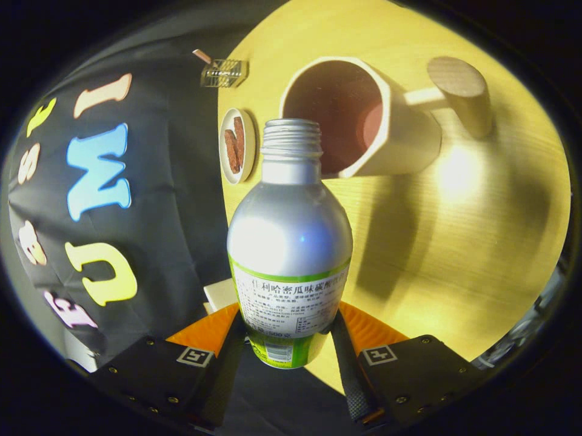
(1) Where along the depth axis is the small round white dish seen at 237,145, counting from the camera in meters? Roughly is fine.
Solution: In camera coordinates, the small round white dish seen at 237,145 has a depth of 0.43 meters.
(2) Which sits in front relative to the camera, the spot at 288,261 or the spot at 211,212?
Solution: Of the spot at 288,261 and the spot at 211,212, the shallower in depth is the spot at 288,261.
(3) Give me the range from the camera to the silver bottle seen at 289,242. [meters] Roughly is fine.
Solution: The distance from the camera to the silver bottle seen at 289,242 is 0.08 meters.
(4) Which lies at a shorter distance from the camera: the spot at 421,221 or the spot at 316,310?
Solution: Between the spot at 421,221 and the spot at 316,310, the one more in the foreground is the spot at 316,310.
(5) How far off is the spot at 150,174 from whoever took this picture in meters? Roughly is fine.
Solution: The estimated depth of the spot at 150,174 from the camera is 0.56 meters.
